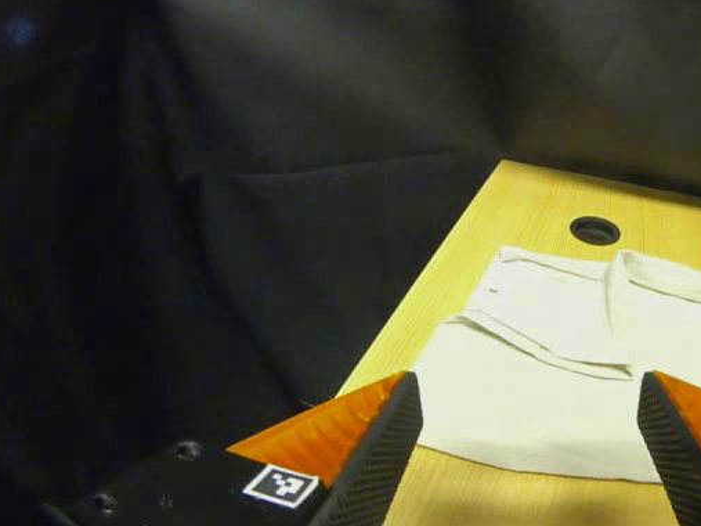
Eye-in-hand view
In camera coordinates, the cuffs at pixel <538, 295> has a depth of 33.9 cm.
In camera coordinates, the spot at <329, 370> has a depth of 72.5 cm.
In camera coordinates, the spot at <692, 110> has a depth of 32.3 cm.
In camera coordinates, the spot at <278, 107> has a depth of 47.4 cm.
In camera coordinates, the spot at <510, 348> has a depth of 30.7 cm.
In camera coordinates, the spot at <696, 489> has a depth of 6.9 cm.
